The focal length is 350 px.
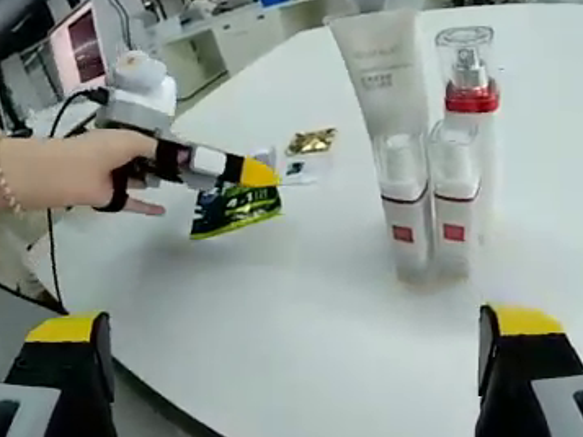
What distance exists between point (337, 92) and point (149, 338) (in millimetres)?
509

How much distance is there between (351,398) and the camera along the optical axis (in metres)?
0.208

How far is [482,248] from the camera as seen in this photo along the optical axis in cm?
25.7

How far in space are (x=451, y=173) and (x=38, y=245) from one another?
67.5 centimetres

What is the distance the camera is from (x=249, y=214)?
0.398 meters

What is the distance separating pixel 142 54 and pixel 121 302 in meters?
0.265

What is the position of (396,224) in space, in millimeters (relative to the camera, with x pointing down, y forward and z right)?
(5, 230, 71)

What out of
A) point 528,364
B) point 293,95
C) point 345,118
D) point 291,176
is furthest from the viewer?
point 293,95

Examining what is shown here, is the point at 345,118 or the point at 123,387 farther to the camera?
the point at 345,118

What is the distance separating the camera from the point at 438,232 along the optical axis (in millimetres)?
224

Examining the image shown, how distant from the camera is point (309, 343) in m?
0.253

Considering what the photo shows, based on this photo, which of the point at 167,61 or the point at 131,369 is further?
the point at 167,61

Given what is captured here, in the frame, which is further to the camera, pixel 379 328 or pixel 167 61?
pixel 167 61

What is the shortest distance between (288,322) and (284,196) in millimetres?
173

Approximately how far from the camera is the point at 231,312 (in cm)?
30.0

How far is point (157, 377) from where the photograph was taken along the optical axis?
0.263 meters

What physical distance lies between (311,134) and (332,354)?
34.5 cm

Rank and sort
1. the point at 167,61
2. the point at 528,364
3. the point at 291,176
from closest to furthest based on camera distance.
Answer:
the point at 528,364
the point at 291,176
the point at 167,61

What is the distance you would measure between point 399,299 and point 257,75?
2.522ft

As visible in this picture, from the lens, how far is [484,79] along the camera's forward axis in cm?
18.2

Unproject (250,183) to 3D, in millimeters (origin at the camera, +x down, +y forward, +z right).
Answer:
(-35, 348, -41)

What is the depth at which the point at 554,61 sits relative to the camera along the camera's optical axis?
0.433 metres

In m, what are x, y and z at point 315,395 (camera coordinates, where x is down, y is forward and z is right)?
(0.124, 0.218, 0.016)
